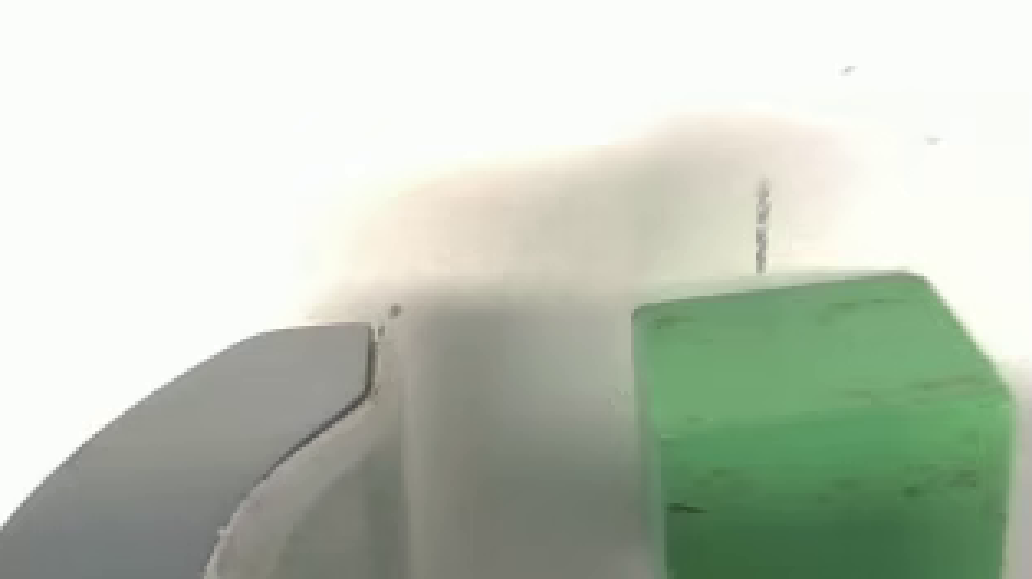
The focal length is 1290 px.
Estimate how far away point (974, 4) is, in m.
0.161
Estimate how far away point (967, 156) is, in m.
0.170
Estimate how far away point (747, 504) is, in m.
0.150
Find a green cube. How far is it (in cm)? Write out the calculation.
Pixel: (823, 478)
Opposite edges: (652, 500), (1009, 464)
Apparent span = √((1009 − 652)² + (500 − 464)²) = 359 px
Real span ≈ 4.0 cm
Distance = focal length × real span / apparent span = 1290 × 4.0 / 359 = 14.4 cm
